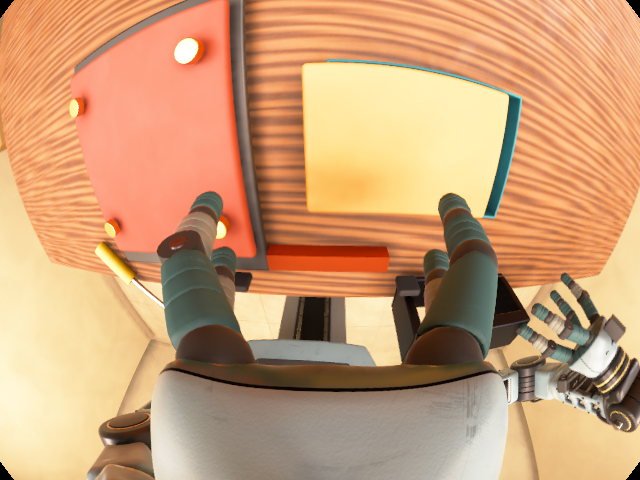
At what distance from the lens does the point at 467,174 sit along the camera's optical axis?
16.8 centimetres

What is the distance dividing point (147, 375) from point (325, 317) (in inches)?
106.13

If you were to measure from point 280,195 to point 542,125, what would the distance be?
32.8 cm

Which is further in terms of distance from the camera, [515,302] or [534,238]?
[534,238]

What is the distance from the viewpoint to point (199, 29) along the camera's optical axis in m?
0.120

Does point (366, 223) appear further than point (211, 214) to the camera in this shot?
Yes

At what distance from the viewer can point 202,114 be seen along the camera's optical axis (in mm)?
166

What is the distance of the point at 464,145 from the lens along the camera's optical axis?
0.505ft

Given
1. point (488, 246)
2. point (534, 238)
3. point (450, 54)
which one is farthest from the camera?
point (534, 238)

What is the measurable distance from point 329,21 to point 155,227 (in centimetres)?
29.0

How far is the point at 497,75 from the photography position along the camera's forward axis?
0.147 metres

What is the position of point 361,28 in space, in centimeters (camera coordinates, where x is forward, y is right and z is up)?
(14.4, 3.6, 18.5)

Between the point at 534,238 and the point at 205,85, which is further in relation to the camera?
the point at 534,238

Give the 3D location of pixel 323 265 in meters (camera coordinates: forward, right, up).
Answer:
(0.266, 0.004, -0.029)

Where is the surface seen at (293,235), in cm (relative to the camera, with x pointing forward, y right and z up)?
(27.1, -3.1, 0.5)

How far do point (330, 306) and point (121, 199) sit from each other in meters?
0.678

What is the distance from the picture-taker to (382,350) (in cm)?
198.1

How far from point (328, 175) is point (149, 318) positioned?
279.2 centimetres

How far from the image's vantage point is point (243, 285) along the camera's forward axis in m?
0.258

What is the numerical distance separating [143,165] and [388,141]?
0.794ft

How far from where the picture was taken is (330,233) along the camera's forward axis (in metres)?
0.267

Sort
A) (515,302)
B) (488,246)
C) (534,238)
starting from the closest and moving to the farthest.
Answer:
(488,246), (515,302), (534,238)

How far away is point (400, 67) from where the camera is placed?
128 mm
